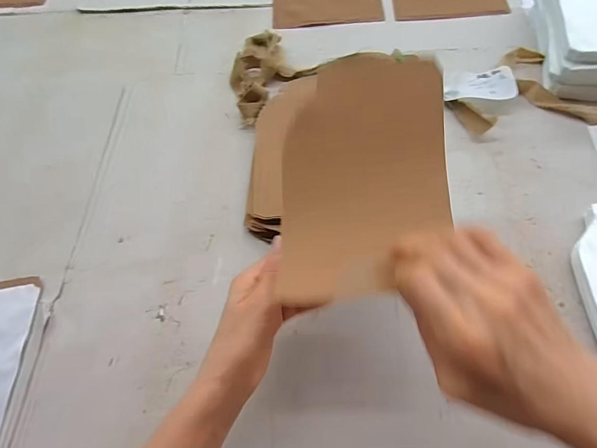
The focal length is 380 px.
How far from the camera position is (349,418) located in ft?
1.10

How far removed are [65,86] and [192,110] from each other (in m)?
0.22

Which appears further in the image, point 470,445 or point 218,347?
point 470,445

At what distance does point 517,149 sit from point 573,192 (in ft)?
0.27

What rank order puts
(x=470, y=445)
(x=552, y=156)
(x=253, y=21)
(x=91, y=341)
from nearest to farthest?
(x=470, y=445)
(x=91, y=341)
(x=552, y=156)
(x=253, y=21)

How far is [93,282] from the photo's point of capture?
17.30 inches

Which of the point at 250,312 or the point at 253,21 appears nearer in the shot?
the point at 250,312

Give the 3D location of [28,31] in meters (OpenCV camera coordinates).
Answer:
(-0.464, -0.334, 0.680)

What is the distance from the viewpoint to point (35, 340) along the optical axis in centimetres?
41.1

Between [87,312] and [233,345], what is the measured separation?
0.734ft

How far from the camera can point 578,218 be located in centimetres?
41.0

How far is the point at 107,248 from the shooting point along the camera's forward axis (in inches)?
18.09

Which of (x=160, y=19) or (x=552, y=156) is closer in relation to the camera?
(x=552, y=156)

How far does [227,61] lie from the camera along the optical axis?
23.69 inches

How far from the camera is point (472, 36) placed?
55.2cm

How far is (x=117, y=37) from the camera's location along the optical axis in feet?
2.14

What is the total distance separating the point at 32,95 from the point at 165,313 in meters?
0.45

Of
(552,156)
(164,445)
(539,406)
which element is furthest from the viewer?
(552,156)

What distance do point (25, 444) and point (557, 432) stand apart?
42.1 centimetres

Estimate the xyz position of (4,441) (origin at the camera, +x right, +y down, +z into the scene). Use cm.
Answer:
(-26.0, 19.2, 37.0)

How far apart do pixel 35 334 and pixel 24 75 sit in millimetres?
444

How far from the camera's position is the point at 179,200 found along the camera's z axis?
48.2 centimetres

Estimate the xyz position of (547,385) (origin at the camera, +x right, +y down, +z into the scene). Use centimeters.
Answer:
(12.8, 8.2, 19.1)
